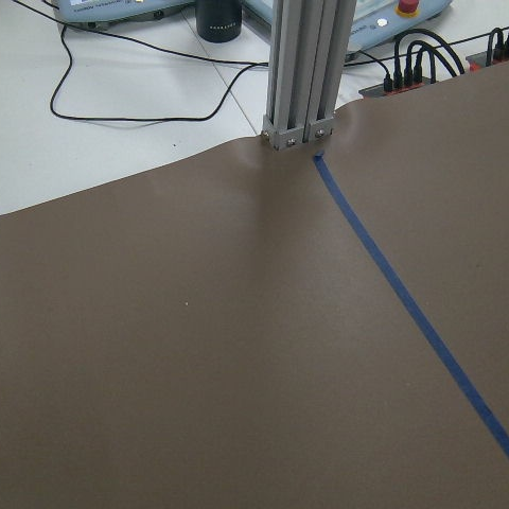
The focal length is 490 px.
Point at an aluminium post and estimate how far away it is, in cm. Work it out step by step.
Position in the image: (301, 74)
Edges: (269, 70), (340, 77)
Span in pixels = √((340 - 269)² + (77 - 70)²) = 71 px
Actual span ≈ 6.6 cm
Distance from the camera = focal length · actual span / span in pixels = 490 · 6.6 / 71 = 45.5 cm
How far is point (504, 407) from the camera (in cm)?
36.0
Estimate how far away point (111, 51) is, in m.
0.761
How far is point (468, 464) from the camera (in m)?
0.341
